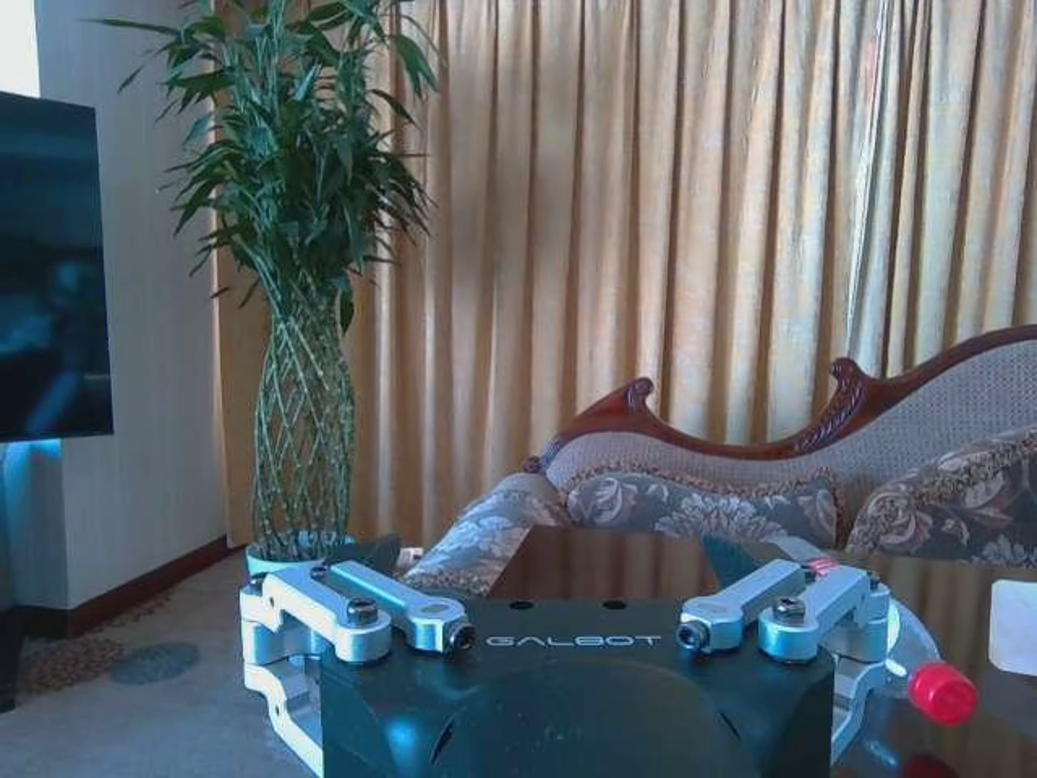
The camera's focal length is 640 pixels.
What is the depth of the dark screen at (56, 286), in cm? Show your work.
Actual span ≈ 92.7 cm
Edge pixels: (56, 102), (56, 438)
Span in the image = 438 − 102 = 336 px
Distance = focal length × actual span ÷ span in the image = 640 × 92.7 ÷ 336 = 176.6 cm
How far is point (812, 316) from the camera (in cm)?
222.8
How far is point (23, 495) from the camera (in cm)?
205.3
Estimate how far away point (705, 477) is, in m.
1.73
